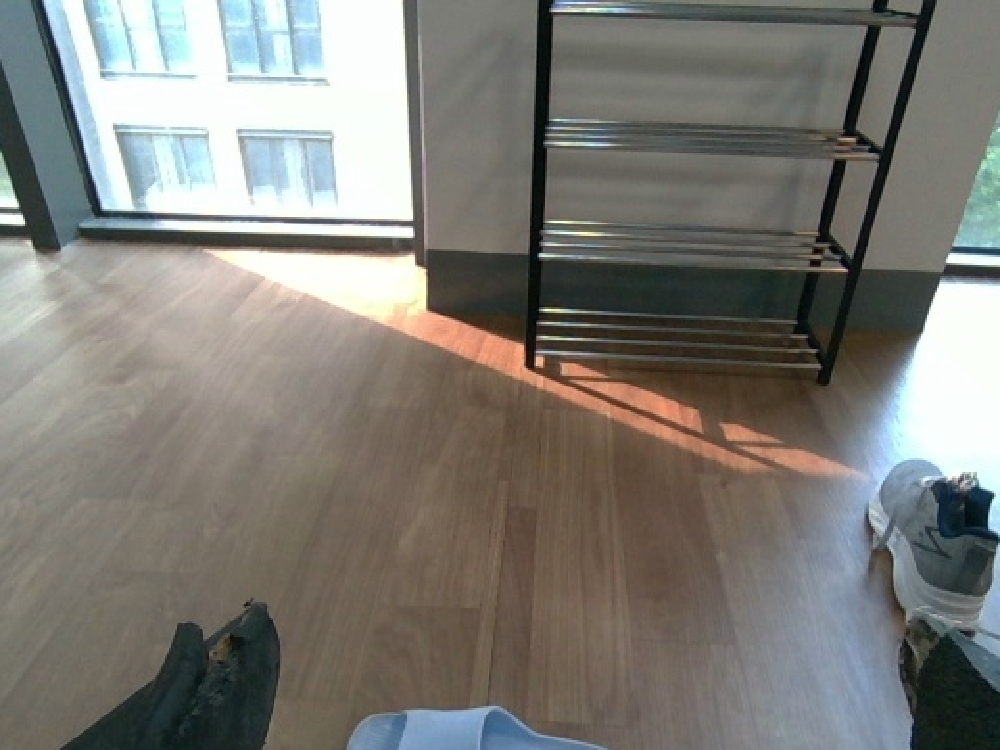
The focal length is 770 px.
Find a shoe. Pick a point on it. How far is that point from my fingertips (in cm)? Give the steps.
Where the fingertips would meet: at (581, 631), depth ≈ 10.2 cm
Shoe: at (926, 513), depth ≈ 81.6 cm
Forward = object depth - fingertip depth = 81.6 - 10.2 = 71.4 cm
Right of the fingertips ≈ 43.2 cm
Down from the fingertips ≈ 2.5 cm
Straight-line distance = √(forward² + right² + down²) = √(71.4² + 43.2² + 2.5²) = 83.5 cm
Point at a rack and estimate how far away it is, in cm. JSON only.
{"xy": [567, 334], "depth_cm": 138.5}
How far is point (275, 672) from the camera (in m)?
0.10
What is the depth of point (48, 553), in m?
0.88
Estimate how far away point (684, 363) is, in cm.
128.9
